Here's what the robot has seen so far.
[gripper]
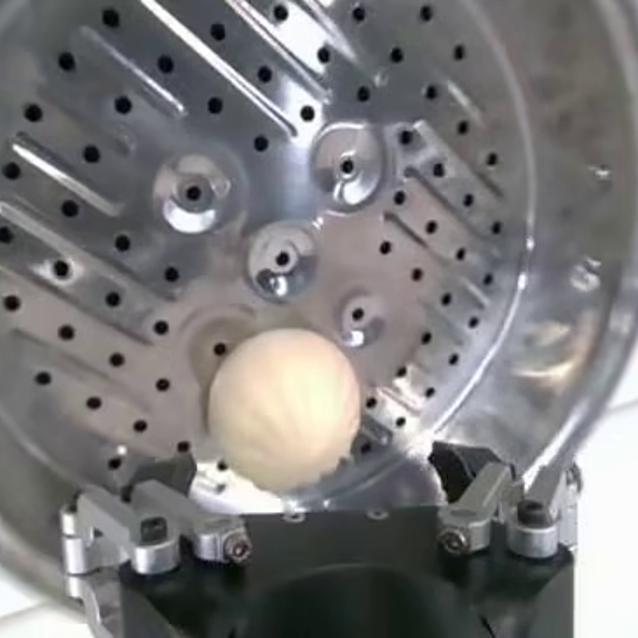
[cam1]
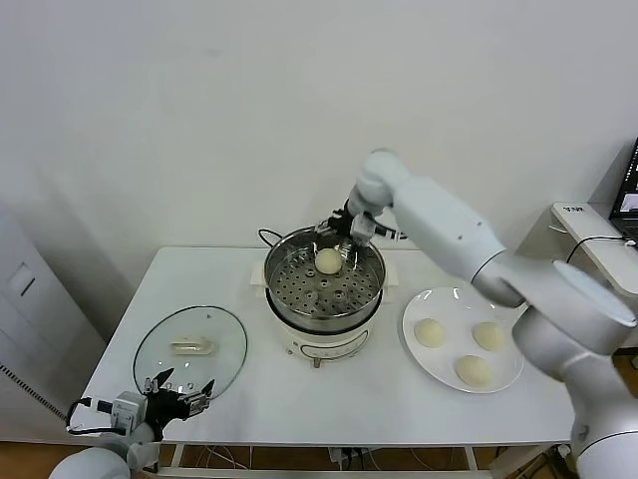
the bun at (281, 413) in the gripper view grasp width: 6.6 centimetres
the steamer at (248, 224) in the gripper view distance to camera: 25.0 centimetres
